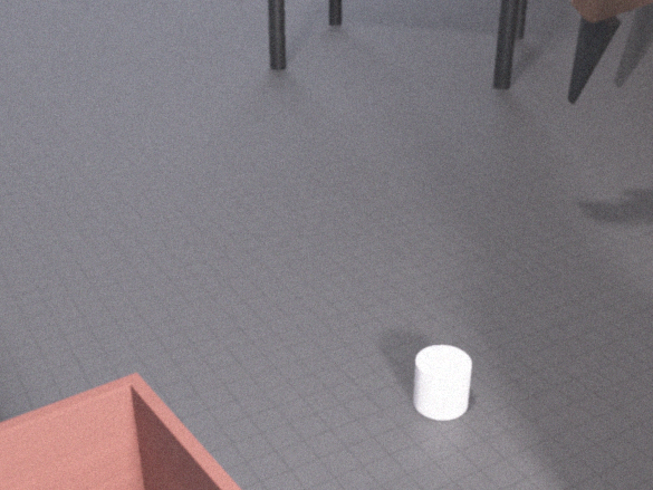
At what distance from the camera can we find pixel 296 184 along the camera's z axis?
0.947 m

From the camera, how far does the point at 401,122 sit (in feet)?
3.789

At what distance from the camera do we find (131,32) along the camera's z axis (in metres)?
1.640

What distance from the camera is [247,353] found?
0.641 meters

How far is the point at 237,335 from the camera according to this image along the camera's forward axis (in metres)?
0.664

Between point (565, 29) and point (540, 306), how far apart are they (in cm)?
118.5

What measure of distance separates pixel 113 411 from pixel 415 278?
1.500 ft

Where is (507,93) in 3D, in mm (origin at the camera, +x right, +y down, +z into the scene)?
(287, -241, 1290)

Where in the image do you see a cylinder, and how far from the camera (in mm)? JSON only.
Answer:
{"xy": [442, 382], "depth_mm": 550}

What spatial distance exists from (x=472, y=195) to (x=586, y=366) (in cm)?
33.6

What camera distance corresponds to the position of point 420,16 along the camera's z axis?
71.98 inches

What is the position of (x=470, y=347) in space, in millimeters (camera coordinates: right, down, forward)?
(115, 82, 646)

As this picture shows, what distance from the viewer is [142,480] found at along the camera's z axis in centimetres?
34.4

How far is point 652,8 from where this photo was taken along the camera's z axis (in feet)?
2.398
